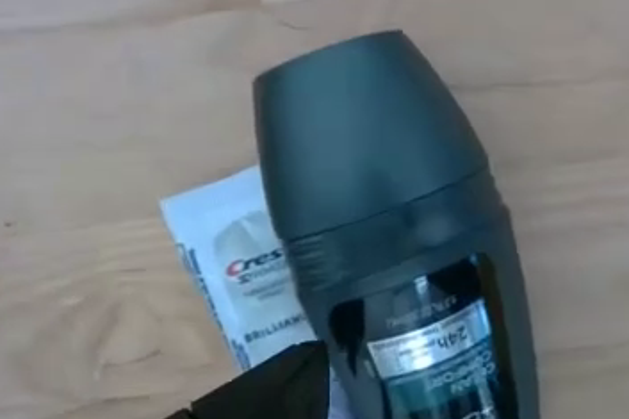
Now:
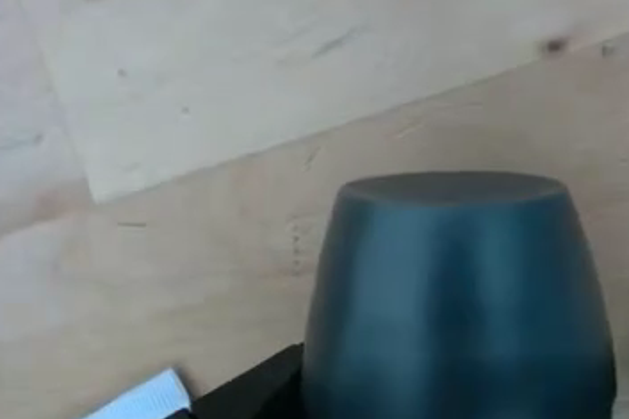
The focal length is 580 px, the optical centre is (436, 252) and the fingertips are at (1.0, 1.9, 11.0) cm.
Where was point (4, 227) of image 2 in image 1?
[180, 12]
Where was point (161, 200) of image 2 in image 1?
[321, 10]
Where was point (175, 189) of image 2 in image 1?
[336, 3]
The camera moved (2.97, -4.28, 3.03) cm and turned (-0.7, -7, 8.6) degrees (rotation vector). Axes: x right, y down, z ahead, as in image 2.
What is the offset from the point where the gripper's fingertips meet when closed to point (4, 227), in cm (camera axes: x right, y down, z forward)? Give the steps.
Same point in image 1: (180, 12)
Lens distortion: small
With the camera's turn undone = (180, 12) rotated by (0.7, 7, -8.6) degrees = (228, 50)
Parallax in x = 228 - 4 = 224 px
Pixels from centre = 228 - 436 = -208 px
Depth = (focal length * move right - pixels from centre * move ahead) / parallax = (580 * 2.97 - (-208) * 3.03) / 224 = (1722.6 - (-630.24)) / 224 = 2352.84 / 224 = 10.5 cm
Right of the camera = (x - centre x) * depth / focal length = (4 - 436) * 10.5 / 580 = -7.8 cm
Down from the camera = (y - centre y) * depth / focal length = (227 - 252) * 10.5 / 580 = -0.5 cm
Offset = (right, down, depth) - fingertips = (-7.8, -0.5, 10.5) - (1.0, 1.9, 11.0) = (-8.8, -2.4, -0.5) cm
Between the fingers? no
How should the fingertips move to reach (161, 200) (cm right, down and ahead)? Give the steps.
Same point in image 1: (321, 10)
Lens distortion: small
With the camera's turn undone = (321, 10) rotated by (0.7, 7, -8.6) degrees = (358, 21)
Parallax in x = 358 - 161 = 197 px
Pixels from centre = 358 - 436 = -78 px
Depth = (focal length * move right - pixels from centre * move ahead) / parallax = (580 * 2.97 - (-78) * 3.03) / 197 = (1722.6 - (-236.34)) / 197 = 1958.94 / 197 = 9.9 cm
Right of the camera = (x - centre x) * depth / focal length = (161 - 436) * 9.9 / 580 = -4.7 cm
Down from the camera = (y - centre y) * depth / focal length = (200 - 252) * 9.9 / 580 = -0.9 cm
Offset = (right, down, depth) - fingertips = (-4.7, -0.9, 9.9) - (1.0, 1.9, 11.0) = (-5.7, -2.8, -1.1) cm
Between the fingers? no
